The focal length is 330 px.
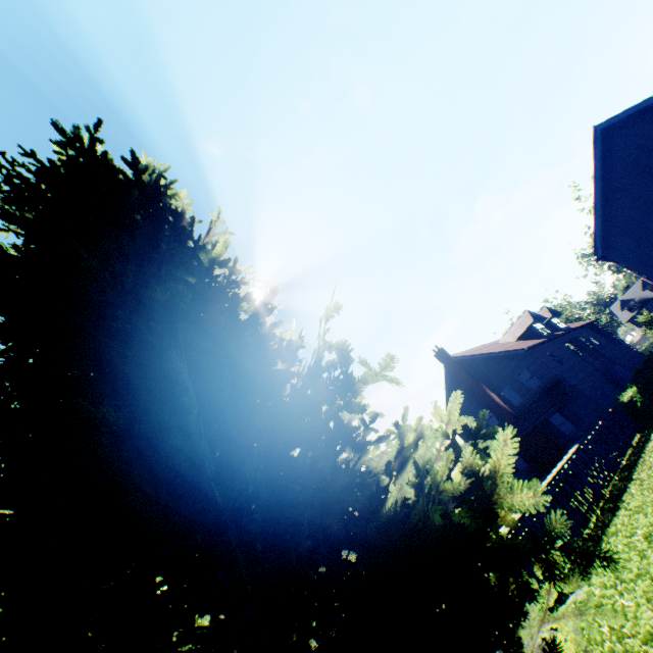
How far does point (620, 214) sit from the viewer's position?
57.5 feet

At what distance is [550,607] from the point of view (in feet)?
23.0

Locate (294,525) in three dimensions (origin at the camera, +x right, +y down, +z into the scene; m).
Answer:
(-0.20, 1.23, 2.01)

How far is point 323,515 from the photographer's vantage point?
2.00 metres

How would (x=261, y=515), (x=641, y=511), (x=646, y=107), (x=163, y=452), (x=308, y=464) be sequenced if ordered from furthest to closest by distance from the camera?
(x=646, y=107)
(x=641, y=511)
(x=308, y=464)
(x=261, y=515)
(x=163, y=452)

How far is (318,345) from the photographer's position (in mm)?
2445

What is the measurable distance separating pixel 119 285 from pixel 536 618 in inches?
165

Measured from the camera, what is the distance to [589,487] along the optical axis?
1069cm

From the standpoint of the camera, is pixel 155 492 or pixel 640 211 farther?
pixel 640 211

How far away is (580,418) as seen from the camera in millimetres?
22906

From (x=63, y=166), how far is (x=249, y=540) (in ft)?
16.7

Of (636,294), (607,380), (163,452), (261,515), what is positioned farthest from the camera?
(636,294)

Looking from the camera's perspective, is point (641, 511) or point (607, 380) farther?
point (607, 380)

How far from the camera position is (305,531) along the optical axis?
217 centimetres

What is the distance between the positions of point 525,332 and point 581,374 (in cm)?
623

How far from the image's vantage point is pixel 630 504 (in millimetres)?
8547

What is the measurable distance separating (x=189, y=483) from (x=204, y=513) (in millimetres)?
271

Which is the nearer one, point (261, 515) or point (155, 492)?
point (155, 492)

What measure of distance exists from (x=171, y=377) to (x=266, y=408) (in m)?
0.92

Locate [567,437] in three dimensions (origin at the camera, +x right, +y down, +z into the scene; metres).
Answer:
(17.47, 8.02, 23.64)

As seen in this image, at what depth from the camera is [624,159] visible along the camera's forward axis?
1717 centimetres

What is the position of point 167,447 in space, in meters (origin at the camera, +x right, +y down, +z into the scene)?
(-0.85, 0.65, 1.74)

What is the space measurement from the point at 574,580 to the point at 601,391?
28.8m
